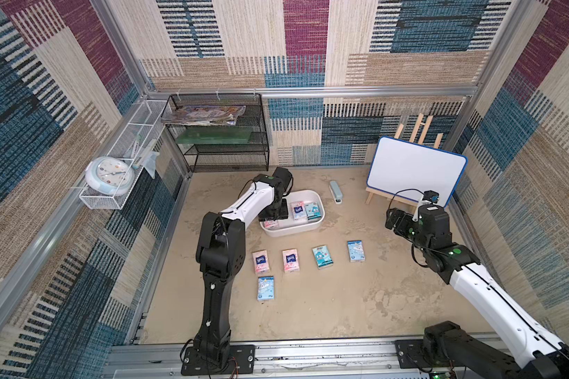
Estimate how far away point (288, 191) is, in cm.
87.9
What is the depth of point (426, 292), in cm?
86.7
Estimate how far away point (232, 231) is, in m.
0.56
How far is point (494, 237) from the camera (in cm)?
92.9
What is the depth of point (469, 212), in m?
1.06
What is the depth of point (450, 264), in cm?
55.2
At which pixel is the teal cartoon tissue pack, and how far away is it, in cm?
(322, 255), 92.5 cm
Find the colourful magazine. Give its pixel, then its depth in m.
(180, 117), 0.844 m
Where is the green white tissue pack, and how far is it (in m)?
(313, 209), 1.041 m
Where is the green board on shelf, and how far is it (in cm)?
(191, 135), 100.2 cm
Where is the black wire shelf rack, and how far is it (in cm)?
(198, 157), 115.7 cm
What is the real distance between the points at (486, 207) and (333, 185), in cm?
56.9
